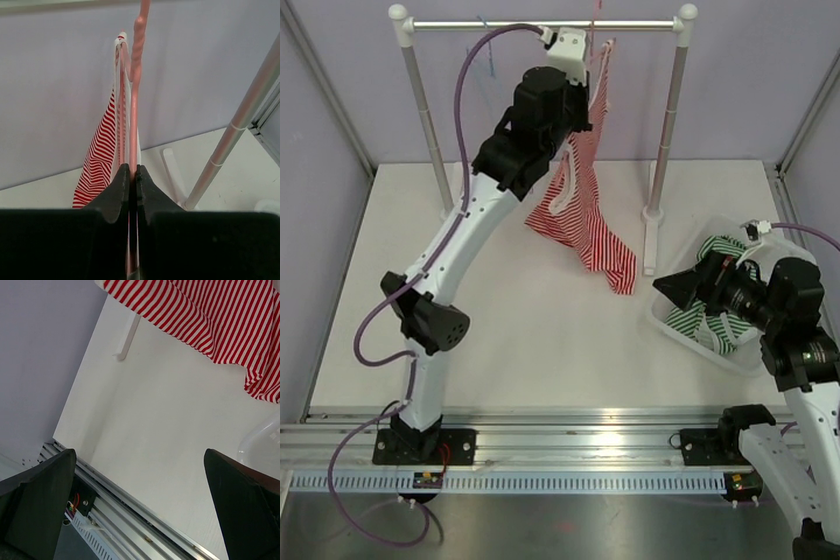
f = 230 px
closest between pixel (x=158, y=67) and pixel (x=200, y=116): Pixel (x=158, y=67).
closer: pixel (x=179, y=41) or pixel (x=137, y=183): Pixel (x=137, y=183).
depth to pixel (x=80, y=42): 36 centimeters.
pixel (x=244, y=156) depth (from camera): 69 centimeters.
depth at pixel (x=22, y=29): 31 centimeters.
